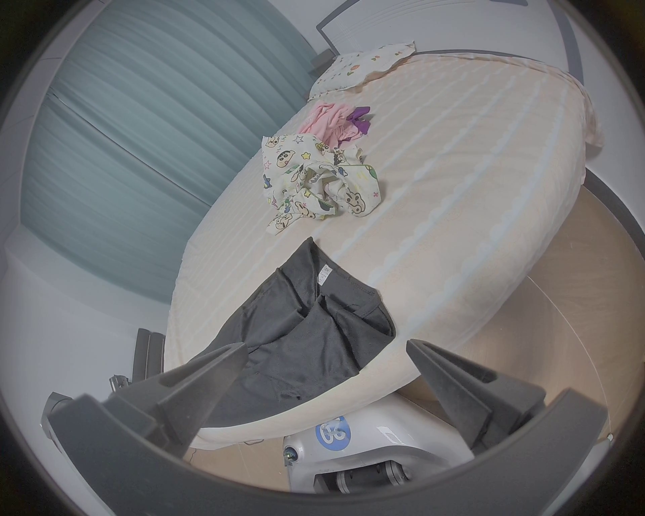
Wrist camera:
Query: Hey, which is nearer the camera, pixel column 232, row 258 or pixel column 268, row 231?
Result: pixel column 268, row 231
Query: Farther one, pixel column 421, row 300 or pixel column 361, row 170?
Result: pixel column 361, row 170
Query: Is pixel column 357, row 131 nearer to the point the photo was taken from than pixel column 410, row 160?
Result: no
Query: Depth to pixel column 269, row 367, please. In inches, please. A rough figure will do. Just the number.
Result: 9
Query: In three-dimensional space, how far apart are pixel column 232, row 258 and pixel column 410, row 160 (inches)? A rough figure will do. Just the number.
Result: 21
